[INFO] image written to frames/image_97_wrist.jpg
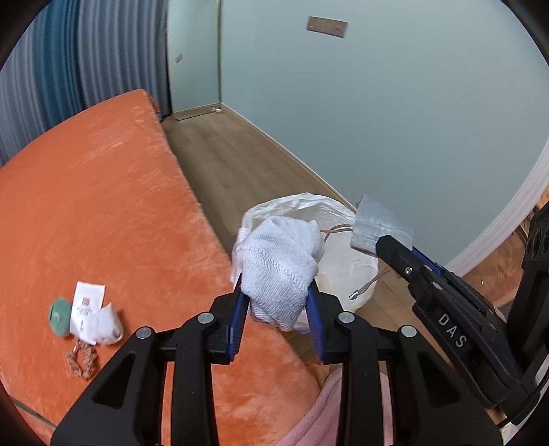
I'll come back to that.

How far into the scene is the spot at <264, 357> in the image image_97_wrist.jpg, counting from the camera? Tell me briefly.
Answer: Estimated at 25.8 cm.
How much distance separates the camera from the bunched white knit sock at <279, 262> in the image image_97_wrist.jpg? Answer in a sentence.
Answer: I'd estimate 9.6 cm.
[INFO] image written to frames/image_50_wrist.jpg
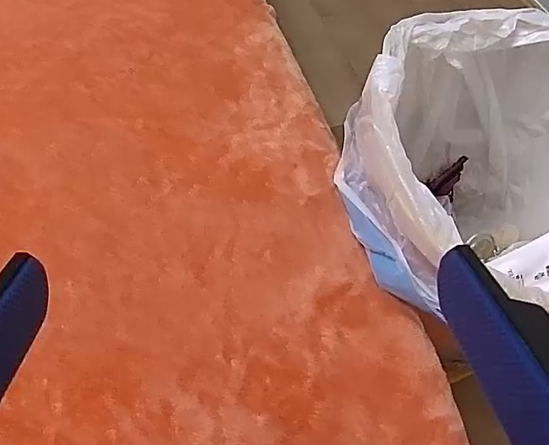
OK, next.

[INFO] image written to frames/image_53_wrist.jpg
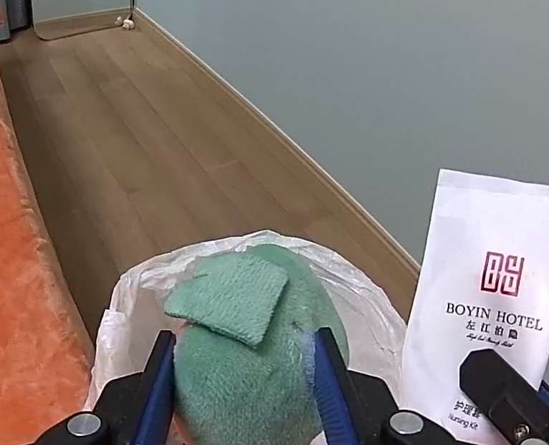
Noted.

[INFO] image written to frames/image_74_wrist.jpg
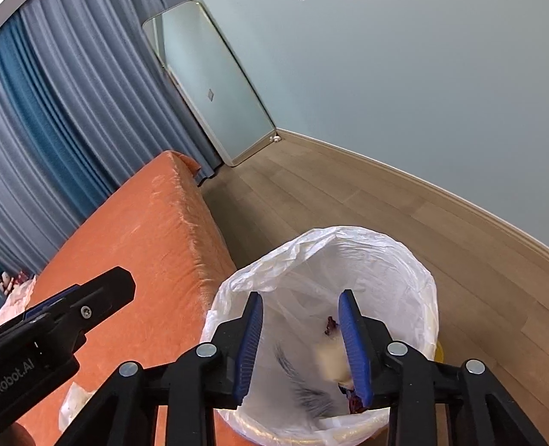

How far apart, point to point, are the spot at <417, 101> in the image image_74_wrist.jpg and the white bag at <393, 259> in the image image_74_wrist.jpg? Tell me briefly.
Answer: approx 72.0 cm
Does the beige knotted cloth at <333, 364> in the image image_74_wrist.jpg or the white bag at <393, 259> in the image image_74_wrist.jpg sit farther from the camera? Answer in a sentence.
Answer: The beige knotted cloth lies farther out.
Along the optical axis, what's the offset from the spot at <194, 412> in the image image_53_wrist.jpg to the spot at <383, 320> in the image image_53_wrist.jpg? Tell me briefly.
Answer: Around 27.5 cm, I think.
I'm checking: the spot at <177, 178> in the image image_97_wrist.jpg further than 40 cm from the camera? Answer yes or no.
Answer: yes
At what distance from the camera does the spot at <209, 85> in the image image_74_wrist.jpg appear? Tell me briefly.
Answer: Somewhere near 183.3 cm.
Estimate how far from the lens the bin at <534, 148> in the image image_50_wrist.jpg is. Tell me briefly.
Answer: Roughly 45.0 cm.
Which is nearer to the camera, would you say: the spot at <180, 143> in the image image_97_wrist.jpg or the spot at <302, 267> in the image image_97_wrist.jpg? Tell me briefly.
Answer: The spot at <302, 267> in the image image_97_wrist.jpg, I think.
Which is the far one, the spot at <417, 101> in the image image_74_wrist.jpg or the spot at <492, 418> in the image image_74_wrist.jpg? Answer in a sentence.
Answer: The spot at <417, 101> in the image image_74_wrist.jpg sits farther back.
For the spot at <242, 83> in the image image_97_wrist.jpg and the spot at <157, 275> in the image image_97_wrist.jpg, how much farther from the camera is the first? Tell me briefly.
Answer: Estimated 112.2 cm.
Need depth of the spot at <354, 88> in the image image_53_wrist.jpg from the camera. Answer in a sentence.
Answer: I'd say 105.4 cm.
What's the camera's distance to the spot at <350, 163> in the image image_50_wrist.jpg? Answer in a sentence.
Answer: The depth is 32.8 cm.
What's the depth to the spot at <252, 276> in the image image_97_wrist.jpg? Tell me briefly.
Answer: 9.3 cm, roughly.
